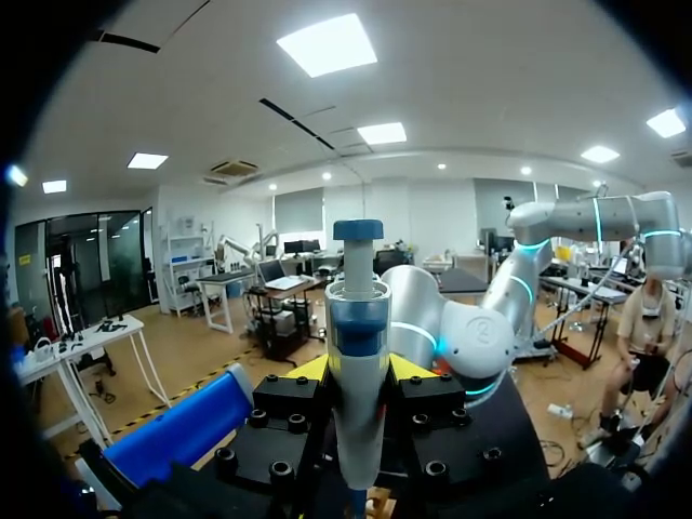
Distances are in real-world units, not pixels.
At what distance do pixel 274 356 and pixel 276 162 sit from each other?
322.4 cm

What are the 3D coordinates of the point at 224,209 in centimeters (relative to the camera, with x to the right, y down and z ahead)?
(-315.9, -145.4, 468.0)

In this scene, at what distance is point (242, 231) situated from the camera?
5282 mm

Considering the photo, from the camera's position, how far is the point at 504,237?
4.428m

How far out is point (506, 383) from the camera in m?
0.528

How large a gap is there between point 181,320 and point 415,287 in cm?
427.5

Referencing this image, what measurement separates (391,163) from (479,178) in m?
2.301

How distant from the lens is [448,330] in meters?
0.265

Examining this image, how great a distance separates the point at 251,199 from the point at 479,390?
641.9 cm

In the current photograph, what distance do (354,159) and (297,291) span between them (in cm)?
264.8

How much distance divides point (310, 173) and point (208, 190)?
2440 millimetres

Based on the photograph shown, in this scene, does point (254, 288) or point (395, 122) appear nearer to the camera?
point (254, 288)

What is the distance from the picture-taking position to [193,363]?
6.138ft

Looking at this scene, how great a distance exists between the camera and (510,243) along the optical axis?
4400 millimetres

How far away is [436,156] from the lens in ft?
11.035

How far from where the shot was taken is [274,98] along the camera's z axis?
5.473 ft

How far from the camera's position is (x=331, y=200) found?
5.648 m

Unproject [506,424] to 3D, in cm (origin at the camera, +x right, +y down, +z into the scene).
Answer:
(36.2, 37.4, 37.1)

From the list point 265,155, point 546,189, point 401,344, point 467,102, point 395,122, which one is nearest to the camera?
point 401,344

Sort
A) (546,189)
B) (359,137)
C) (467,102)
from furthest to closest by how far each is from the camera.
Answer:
1. (546,189)
2. (359,137)
3. (467,102)

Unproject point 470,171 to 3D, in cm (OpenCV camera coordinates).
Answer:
(239.8, -208.2, 408.8)

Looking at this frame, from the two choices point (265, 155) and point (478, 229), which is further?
point (478, 229)

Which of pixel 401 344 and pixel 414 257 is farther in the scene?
pixel 414 257
